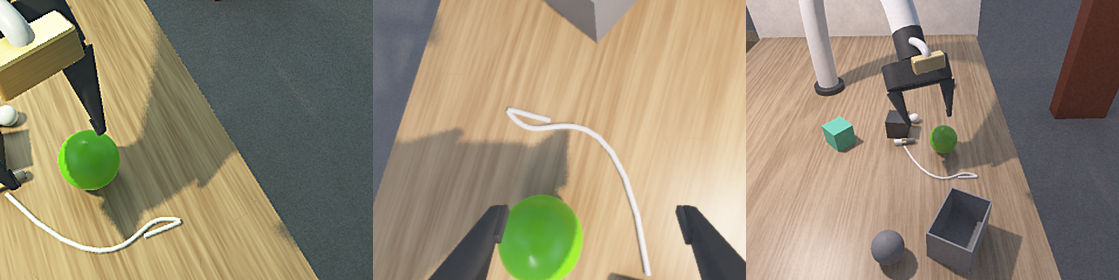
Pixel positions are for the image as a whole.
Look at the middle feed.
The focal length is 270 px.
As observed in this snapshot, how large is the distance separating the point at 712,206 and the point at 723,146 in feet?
0.18

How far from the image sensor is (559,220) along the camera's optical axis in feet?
0.66

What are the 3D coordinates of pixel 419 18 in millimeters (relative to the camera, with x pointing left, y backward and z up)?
(668, -1326, 586)

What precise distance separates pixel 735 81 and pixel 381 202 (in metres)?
0.36

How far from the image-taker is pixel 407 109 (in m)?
0.29

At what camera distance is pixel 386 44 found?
1.35m

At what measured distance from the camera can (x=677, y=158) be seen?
0.24 metres

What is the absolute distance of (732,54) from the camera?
0.23 metres

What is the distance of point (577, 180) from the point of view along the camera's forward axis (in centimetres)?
25.4

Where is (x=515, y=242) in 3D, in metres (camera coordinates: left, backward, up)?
(0.029, -0.194, -0.070)

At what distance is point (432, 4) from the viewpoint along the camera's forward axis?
1.32 metres

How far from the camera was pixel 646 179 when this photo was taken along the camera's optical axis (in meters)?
0.24
